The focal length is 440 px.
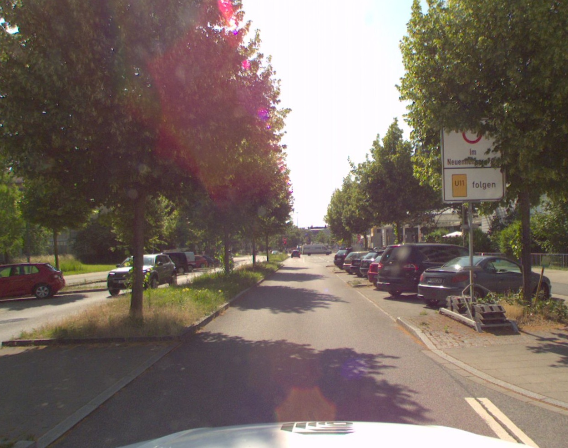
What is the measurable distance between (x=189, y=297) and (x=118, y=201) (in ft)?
8.43

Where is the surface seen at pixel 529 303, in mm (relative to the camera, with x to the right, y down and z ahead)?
(4689, 1506, 8062)

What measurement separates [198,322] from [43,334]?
2603 mm

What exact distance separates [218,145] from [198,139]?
1258 mm

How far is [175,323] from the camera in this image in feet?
25.4

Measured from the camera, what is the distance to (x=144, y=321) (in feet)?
27.1

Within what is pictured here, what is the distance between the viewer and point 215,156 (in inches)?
360

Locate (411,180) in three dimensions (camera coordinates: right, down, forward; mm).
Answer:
(5540, -1835, 18887)

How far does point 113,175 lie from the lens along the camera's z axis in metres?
8.56

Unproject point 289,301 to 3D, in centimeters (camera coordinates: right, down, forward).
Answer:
(18, 221, 1247)

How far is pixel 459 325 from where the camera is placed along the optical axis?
7872mm

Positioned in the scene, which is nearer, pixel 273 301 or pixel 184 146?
pixel 184 146

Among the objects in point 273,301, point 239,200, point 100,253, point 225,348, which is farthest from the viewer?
point 100,253

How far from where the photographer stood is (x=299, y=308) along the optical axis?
1096 centimetres

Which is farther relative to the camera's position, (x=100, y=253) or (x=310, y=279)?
(x=100, y=253)

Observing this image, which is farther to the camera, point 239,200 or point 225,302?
point 239,200

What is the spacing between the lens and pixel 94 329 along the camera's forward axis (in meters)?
7.89

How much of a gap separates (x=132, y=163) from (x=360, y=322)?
5.25 meters

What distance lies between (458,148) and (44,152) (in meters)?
7.68

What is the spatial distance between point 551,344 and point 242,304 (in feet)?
25.6

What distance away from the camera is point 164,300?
33.0 feet

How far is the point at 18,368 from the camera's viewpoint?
18.9ft

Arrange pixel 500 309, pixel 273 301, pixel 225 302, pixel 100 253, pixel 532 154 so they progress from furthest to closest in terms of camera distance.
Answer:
pixel 100 253
pixel 273 301
pixel 225 302
pixel 532 154
pixel 500 309
